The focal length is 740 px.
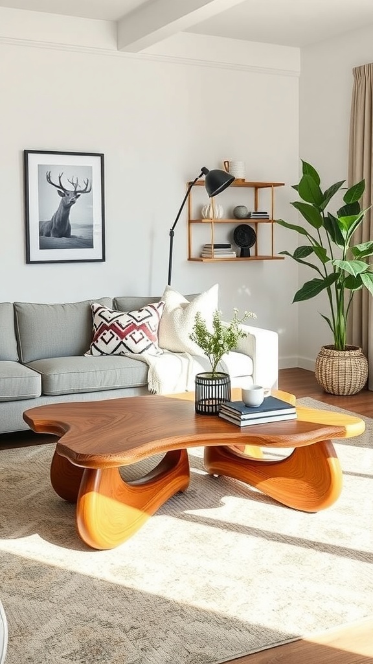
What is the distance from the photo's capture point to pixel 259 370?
15.9ft

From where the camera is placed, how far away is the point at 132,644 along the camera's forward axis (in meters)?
2.28

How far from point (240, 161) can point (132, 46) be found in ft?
4.27

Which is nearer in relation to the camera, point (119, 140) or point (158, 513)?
point (158, 513)

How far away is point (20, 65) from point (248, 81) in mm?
1980

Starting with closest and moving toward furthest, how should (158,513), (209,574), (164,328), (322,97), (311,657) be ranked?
1. (311,657)
2. (209,574)
3. (158,513)
4. (164,328)
5. (322,97)

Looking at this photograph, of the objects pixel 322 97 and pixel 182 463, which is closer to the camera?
pixel 182 463

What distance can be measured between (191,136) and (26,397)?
9.17 feet

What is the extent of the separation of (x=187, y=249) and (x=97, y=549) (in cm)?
355

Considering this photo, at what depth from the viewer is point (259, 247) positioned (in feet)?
21.2

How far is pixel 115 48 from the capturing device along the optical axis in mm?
5551

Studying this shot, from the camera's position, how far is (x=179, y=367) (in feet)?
15.2

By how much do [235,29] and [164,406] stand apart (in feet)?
11.7

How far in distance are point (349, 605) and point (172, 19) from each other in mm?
3699

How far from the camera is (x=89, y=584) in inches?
105

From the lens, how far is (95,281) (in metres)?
5.77

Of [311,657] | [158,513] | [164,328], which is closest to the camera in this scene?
[311,657]

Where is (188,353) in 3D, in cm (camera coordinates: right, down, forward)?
(2, 14, 489)

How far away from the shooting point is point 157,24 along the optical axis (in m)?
4.90

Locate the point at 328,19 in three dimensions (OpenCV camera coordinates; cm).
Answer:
(106, -233, 551)

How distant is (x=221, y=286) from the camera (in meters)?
6.34

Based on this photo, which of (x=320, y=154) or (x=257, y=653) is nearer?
(x=257, y=653)

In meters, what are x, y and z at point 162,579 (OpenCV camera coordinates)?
(-0.09, 0.91, 2.72)
